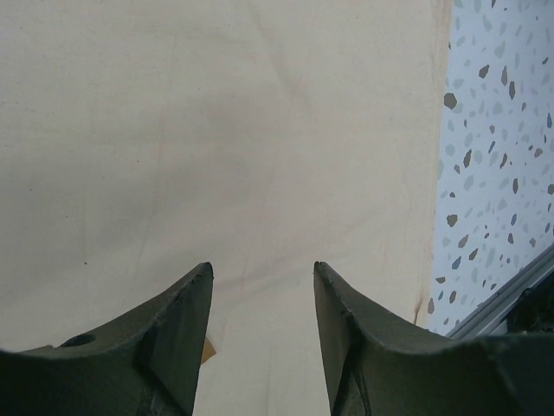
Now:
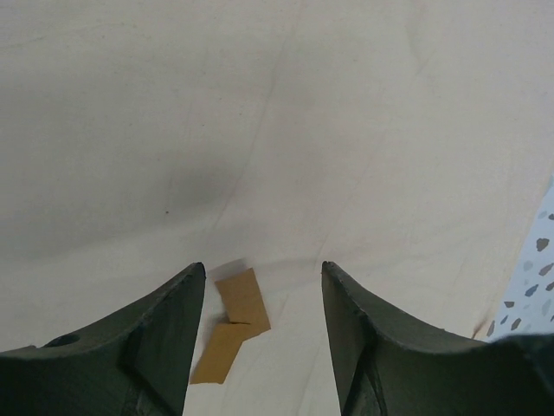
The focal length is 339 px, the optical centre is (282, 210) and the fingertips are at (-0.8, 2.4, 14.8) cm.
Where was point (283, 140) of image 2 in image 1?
[184, 176]
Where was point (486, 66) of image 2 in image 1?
[351, 80]
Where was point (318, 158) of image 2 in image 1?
[221, 185]
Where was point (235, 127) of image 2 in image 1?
[135, 173]
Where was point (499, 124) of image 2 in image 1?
[379, 125]
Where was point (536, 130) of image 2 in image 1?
[412, 125]
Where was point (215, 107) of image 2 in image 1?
[113, 159]
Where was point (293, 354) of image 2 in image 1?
[246, 373]
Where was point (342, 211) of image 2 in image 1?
[257, 229]
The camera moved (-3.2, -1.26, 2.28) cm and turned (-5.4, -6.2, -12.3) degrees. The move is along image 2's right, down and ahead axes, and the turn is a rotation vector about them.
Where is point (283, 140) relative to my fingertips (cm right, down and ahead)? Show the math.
In image 1: (184, 176)
Lens distortion: small
Without the rotation = (184, 176) rotated by (5.4, 6.2, 12.3) degrees = (234, 129)
Disparity in x = 234 - 283 = -49 px
Pixels from centre = 234 - 282 = -48 px
Depth = (focal length * move right - pixels from centre * move ahead) / disparity = (339 * (-3.2) - (-48) * 2.28) / (-49) = (-1084.8 - (-109.44)) / (-49) = -975.36 / (-49) = 19.9 cm
Right of the camera = (x - centre x) * depth / focal length = (283 - 282) * 19.9 / 339 = 0.1 cm
Down from the camera = (y - centre y) * depth / focal length = (140 - 210) * 19.9 / 339 = -4.1 cm
Offset = (right, down, depth) - fingertips = (0.1, -4.1, 19.9) - (-0.8, 2.4, 14.8) = (0.9, -6.5, 5.1) cm
Between the fingers? no
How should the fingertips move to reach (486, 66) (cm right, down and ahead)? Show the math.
In image 1: (351, 80)
Lens distortion: small
Without the rotation = (351, 80) rotated by (5.4, 6.2, 12.3) degrees = (426, 60)
Disparity in x = 426 - 486 = -60 px
Pixels from centre = 426 - 282 = 144 px
Depth = (focal length * move right - pixels from centre * move ahead) / disparity = (339 * (-3.2) - 144 * 2.28) / (-60) = (-1084.8 - 328.32) / (-60) = -1413.12 / (-60) = 23.6 cm
Right of the camera: about 14.5 cm
Down from the camera: about -10.2 cm
Offset = (right, down, depth) - fingertips = (14.5, -10.2, 23.6) - (-0.8, 2.4, 14.8) = (15.3, -12.6, 8.8) cm
Between the fingers? no
